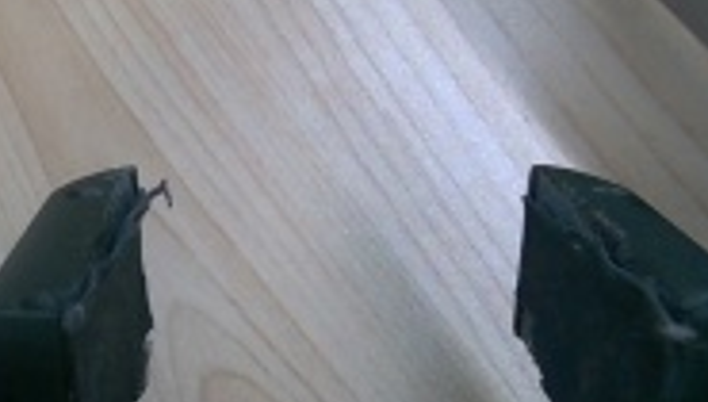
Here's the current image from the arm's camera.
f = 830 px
lens-to-pixel (70, 300) distance = 72 mm.
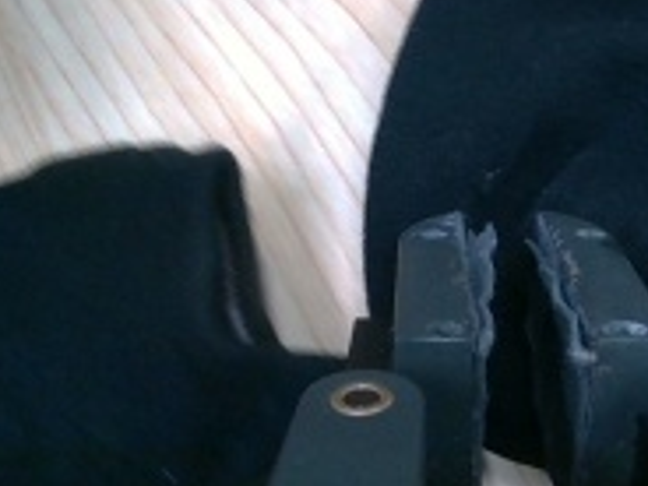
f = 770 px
lens-to-pixel (339, 135) distance = 137 mm.
